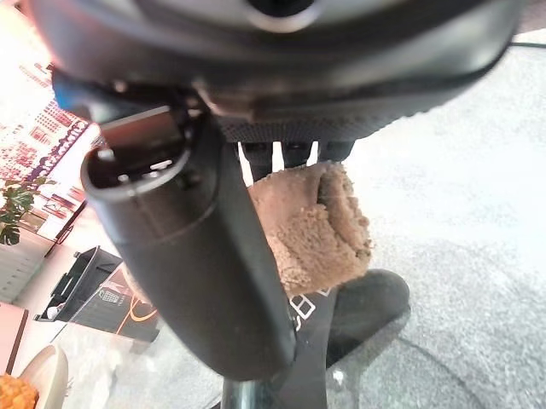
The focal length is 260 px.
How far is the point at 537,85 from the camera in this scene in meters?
0.529

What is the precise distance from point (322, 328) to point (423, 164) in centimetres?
56.8

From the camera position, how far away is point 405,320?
1.470 ft

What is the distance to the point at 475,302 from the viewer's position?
0.405 metres

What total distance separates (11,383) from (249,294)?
17.42 inches

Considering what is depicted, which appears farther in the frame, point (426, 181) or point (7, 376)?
point (426, 181)

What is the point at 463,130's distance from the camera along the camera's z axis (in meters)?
0.590

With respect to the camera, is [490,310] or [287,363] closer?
[287,363]

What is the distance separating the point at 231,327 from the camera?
0.269 feet

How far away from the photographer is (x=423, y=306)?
0.445 metres

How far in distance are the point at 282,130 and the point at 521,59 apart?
0.840 metres

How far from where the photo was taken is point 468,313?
15.87 inches

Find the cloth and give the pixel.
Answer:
[316, 231]

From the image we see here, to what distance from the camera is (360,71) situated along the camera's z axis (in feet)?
0.161

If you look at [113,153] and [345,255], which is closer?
[113,153]

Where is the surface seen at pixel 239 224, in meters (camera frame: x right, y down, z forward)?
(-0.009, 0.003, 0.071)

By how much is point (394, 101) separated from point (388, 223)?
56.7cm

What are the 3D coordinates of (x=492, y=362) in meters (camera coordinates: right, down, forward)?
(0.307, 0.209, 0.356)
